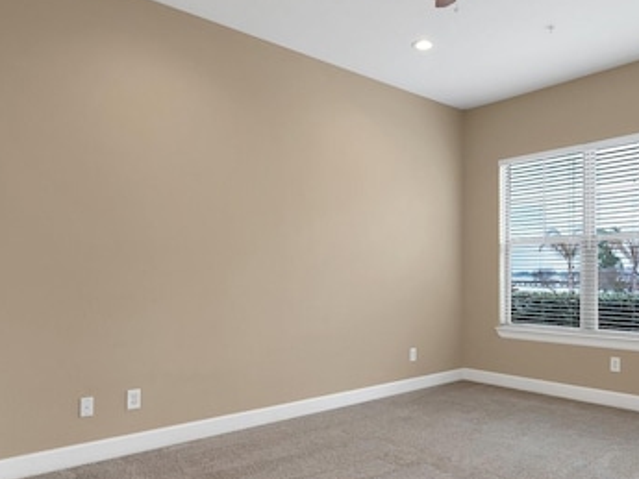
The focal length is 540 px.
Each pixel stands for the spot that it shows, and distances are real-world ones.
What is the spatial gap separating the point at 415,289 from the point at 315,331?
1267 mm

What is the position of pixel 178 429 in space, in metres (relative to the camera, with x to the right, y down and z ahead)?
(-0.93, 1.28, 3.62)

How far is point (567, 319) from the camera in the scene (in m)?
4.80

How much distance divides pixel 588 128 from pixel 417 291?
6.92ft

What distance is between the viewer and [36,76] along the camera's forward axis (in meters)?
3.27

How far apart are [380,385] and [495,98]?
119 inches

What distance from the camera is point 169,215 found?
369 centimetres

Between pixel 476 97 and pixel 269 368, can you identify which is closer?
pixel 269 368

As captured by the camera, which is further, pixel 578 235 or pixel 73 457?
pixel 578 235

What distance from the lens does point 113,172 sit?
11.4ft

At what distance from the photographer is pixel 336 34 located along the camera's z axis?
13.4 ft

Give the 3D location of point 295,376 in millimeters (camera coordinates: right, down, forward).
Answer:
(-180, 1095, 4245)

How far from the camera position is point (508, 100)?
17.4 feet

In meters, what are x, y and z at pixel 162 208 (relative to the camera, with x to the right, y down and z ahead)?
(-1.02, -0.20, 3.66)

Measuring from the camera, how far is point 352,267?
15.3ft

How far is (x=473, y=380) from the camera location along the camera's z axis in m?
5.37

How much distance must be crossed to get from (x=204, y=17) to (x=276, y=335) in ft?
7.62

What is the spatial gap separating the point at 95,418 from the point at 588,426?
338cm

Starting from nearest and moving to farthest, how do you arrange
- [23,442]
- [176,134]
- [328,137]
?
[23,442] < [176,134] < [328,137]

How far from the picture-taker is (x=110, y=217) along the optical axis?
3456mm

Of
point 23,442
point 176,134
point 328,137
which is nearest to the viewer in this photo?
point 23,442

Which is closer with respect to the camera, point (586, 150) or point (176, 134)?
point (176, 134)

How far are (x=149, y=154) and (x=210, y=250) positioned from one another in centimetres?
74
